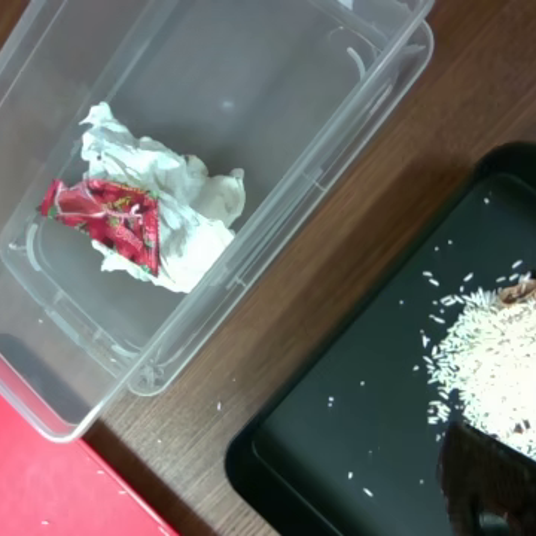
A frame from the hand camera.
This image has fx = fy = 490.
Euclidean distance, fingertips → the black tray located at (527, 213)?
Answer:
0.279 meters
